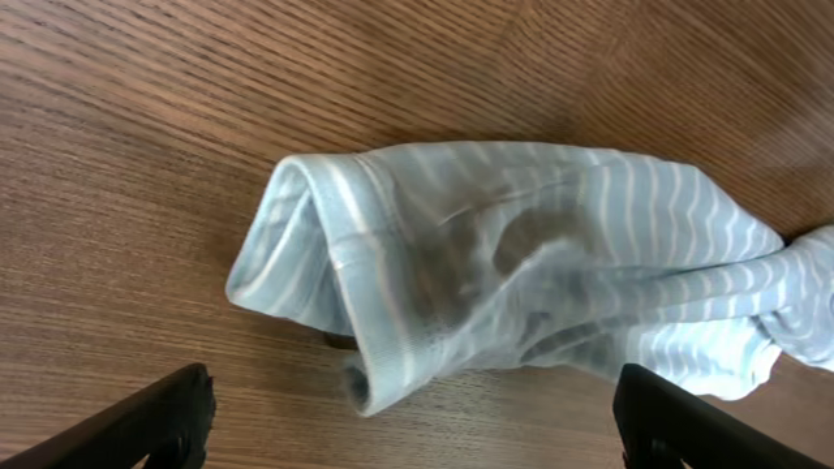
**Question:** State the lateral offset of the striped cloth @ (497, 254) with respect to the gripper tips.
Options: left by 3 cm | right by 3 cm
**Answer:** right by 3 cm

**Question:** The striped cloth: how far in front of the fingers, along the direction the hand points?
Options: 3 cm | 6 cm | 11 cm | 2 cm
**Answer:** 6 cm

